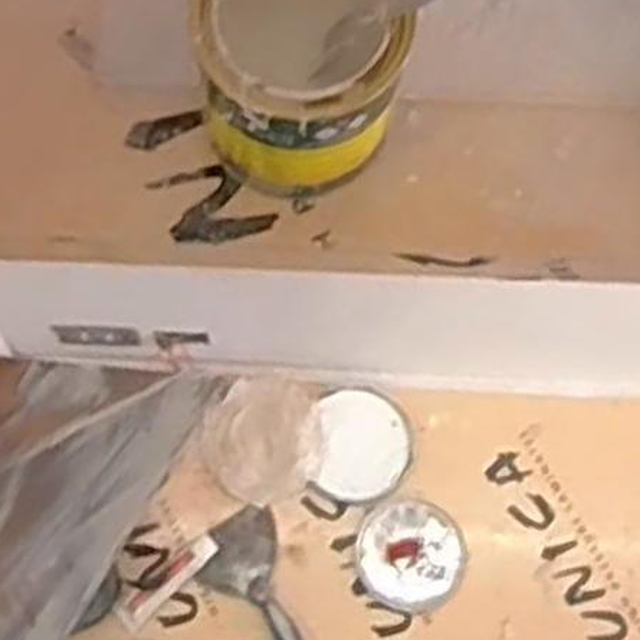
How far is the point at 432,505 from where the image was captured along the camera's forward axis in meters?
1.674

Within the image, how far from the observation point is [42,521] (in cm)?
38.4

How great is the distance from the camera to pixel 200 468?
1678mm

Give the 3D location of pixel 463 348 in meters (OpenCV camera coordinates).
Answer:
(0.217, 0.042, 1.712)

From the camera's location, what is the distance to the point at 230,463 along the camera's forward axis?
1672 mm

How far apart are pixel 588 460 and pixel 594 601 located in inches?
8.03

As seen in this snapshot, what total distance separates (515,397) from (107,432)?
4.498 feet

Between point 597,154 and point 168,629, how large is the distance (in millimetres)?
1164

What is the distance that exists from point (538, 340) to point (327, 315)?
0.324m

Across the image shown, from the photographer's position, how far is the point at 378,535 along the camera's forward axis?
5.433ft

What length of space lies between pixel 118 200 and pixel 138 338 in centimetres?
103.1

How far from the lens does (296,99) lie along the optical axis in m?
0.510

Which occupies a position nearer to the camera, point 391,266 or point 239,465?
point 391,266

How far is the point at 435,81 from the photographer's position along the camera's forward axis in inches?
25.66

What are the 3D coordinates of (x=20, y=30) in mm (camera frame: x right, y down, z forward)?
(-176, -170, 651)

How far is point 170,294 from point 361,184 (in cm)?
102.5

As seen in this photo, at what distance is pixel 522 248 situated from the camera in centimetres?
63.4

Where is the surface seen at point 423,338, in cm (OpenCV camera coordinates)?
(15.5, 2.7, 170.2)

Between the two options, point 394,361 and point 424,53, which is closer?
point 424,53

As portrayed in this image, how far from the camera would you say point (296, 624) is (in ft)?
5.307

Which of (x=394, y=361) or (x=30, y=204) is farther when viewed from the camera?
(x=394, y=361)
